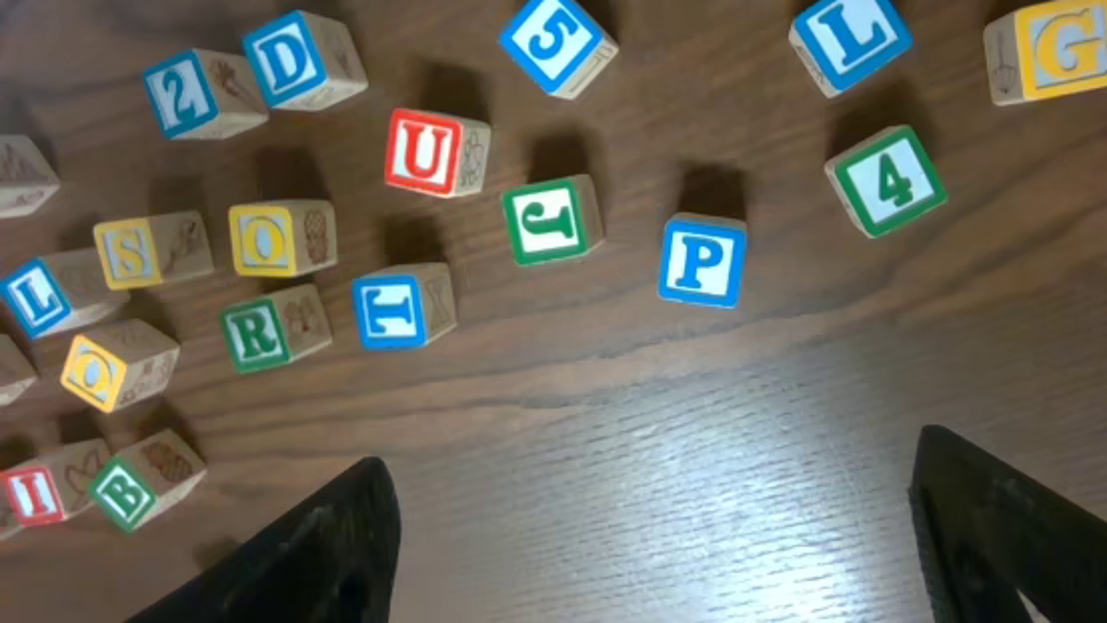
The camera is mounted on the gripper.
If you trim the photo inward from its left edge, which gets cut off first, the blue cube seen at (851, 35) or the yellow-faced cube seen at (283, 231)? the yellow-faced cube
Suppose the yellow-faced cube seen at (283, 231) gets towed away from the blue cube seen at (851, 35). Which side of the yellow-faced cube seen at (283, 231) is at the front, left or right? left
